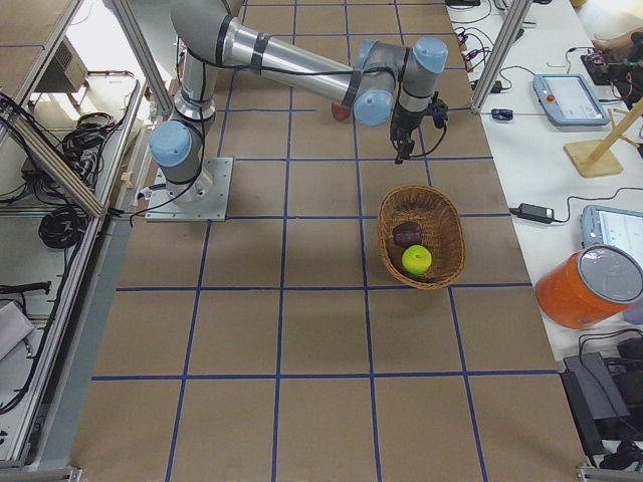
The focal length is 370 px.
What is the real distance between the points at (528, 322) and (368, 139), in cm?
78.4
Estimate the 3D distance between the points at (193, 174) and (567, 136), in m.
1.406
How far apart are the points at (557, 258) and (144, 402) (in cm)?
126.9
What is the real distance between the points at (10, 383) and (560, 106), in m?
2.540
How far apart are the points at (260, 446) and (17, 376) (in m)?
1.343
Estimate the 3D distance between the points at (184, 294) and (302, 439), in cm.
50.1
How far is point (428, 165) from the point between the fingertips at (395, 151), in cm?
26.4
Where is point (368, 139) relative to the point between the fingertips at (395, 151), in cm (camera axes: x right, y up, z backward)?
-4.3, 10.6, -27.5
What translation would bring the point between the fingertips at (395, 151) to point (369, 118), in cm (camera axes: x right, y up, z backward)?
-11.4, -0.1, 29.8
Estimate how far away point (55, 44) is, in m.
1.639
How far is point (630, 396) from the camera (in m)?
0.900
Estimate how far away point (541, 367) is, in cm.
95.2
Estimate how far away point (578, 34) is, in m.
1.779
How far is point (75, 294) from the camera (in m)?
1.776
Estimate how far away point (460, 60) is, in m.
1.574
